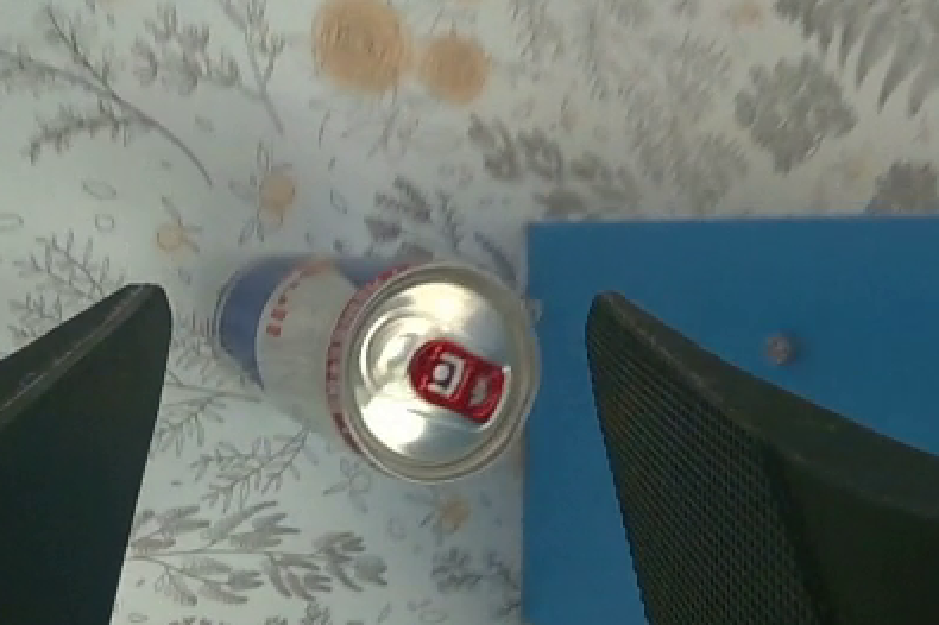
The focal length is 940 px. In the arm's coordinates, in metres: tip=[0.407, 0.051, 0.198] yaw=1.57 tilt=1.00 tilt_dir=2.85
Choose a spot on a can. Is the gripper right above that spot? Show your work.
Can: pixel (405, 362)
Where the gripper would land: (151, 273)
Offset right in the picture: about 0.033 m
Offset up in the picture: about -0.016 m
Picture right, in the arm's axes = (cos(yaw), sin(yaw)) = (cos(1.57), sin(1.57)) = (0.001, 1.000)
Picture up, in the arm's axes = (-sin(yaw), cos(yaw)) = (-1.000, 0.001)
Move = offset right * picture right + offset up * picture up = 0.033 * (0.001, 1.000) + (-0.016) * (-1.000, 0.001) = (0.016, 0.033) m
Target = tip + move = (0.407, 0.051) + (0.016, 0.033) = (0.423, 0.084) m
Distance to move = sqrt(0.016^2 + 0.033^2) = 0.037 m
Lined up (within 0.02 m)? 0.037 >= 0.02, so no
